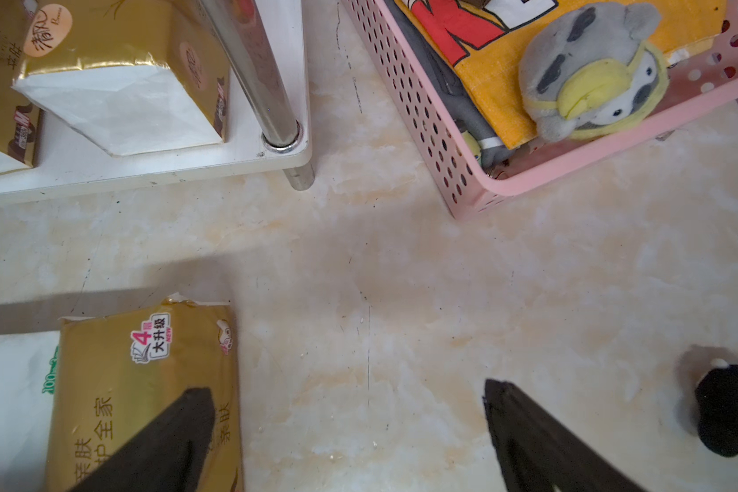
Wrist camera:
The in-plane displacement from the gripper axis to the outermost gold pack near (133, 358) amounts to 12.3cm left and 4.4cm down.
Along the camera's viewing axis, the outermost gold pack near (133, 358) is 16.9cm out.
